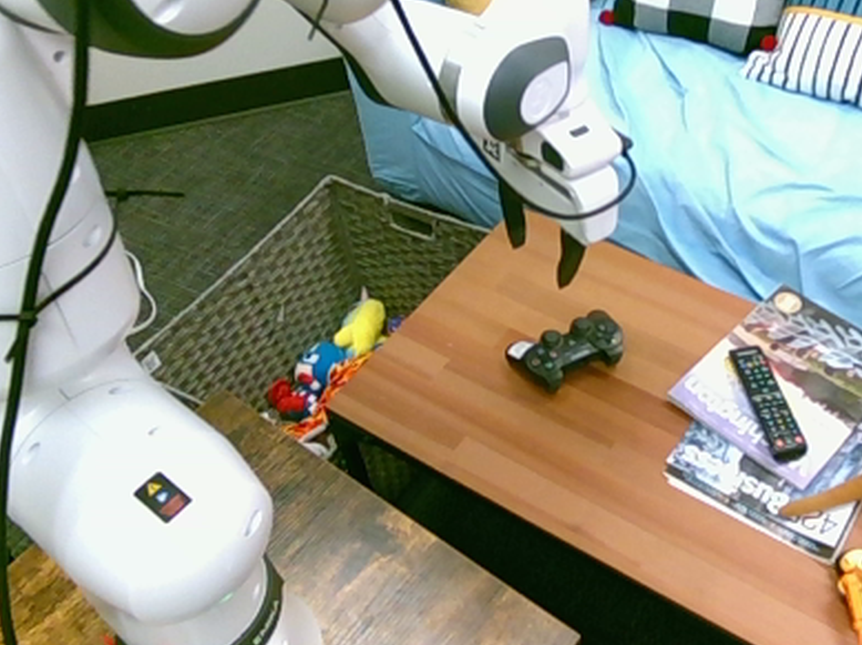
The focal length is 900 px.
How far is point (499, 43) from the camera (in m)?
0.742
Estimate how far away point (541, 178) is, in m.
0.917
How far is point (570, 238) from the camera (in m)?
0.937
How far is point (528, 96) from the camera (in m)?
0.752
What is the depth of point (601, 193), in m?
0.869
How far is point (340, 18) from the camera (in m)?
0.554
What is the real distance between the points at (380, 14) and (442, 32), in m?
0.200
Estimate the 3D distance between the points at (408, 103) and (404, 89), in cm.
1.4
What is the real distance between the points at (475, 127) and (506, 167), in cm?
20.3
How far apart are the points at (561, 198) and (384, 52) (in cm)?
23.0
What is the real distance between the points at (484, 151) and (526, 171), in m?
0.079
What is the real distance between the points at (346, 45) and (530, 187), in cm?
27.1
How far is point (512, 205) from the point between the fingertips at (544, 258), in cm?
7.1
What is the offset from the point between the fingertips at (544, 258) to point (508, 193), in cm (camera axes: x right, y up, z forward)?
-3.9, 7.1, -2.4
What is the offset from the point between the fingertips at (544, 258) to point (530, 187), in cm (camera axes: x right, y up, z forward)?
-1.2, 7.1, -8.6
